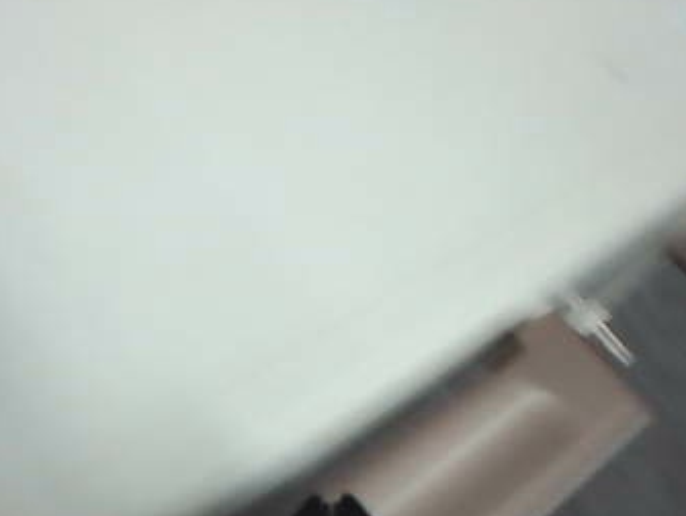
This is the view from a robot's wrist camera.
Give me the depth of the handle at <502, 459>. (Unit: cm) approx. 14.1 cm
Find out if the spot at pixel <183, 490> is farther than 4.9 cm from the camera yes
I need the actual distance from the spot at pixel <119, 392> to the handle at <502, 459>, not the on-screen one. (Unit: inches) approx. 2.3 in
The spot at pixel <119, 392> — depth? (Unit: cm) approx. 11.7 cm
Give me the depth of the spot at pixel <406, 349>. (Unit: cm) approx. 13.5 cm
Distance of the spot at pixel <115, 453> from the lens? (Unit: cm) approx. 11.3 cm
